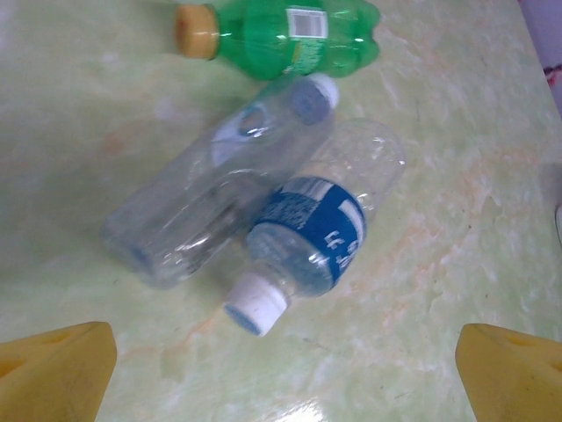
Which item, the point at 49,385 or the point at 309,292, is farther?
the point at 309,292

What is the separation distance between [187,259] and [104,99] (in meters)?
0.12

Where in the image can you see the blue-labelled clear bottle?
[312,230]

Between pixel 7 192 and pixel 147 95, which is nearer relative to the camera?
pixel 7 192

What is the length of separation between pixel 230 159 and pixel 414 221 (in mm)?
206

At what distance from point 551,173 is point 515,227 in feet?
0.50

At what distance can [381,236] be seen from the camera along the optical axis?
296mm

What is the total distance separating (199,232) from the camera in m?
0.17

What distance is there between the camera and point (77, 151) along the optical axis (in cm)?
19.5

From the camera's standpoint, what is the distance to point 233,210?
0.18 metres

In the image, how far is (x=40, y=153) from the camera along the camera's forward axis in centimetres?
18.6

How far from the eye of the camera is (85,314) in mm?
179

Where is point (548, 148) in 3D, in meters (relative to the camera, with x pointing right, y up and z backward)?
(0.392, 0.092, -0.501)

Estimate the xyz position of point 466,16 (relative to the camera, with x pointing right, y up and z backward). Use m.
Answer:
(0.257, 0.269, -0.473)

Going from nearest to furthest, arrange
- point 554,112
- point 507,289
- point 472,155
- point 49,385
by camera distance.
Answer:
point 49,385 → point 507,289 → point 472,155 → point 554,112

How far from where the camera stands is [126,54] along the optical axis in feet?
0.73

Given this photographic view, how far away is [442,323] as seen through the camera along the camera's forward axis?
30.7 centimetres

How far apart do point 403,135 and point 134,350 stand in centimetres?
29.6
